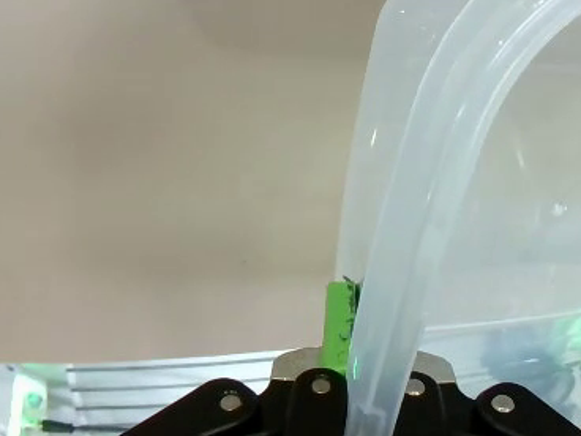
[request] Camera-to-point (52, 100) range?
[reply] 29.3 cm.
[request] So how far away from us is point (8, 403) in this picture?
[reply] 49.2 cm.
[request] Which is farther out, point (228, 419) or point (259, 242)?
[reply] Point (259, 242).
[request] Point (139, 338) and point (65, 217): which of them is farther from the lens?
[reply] Point (139, 338).
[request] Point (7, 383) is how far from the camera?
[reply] 50.6 cm.
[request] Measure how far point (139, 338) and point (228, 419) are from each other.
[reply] 30.2 cm.
